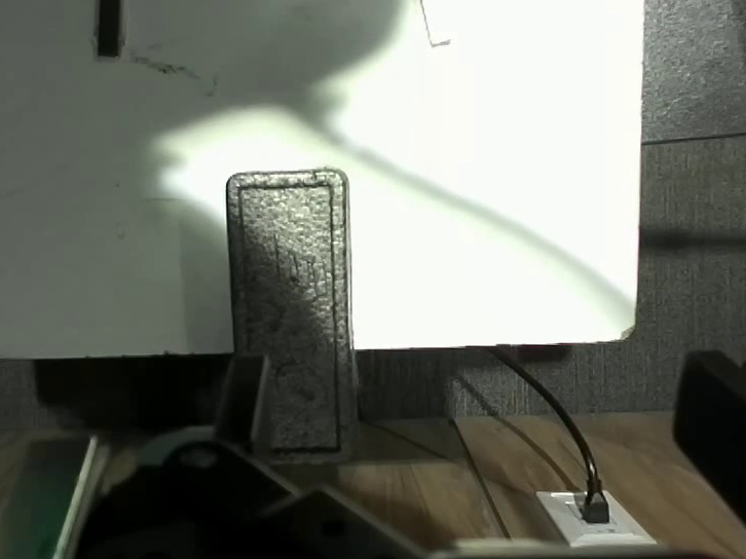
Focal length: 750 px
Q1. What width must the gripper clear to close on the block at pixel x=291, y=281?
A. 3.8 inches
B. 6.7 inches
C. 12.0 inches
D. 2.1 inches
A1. D

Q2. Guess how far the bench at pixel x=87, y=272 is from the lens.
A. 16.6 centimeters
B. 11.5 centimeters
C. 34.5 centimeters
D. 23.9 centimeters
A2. C

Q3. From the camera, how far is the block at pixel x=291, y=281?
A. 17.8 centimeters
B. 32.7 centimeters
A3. B

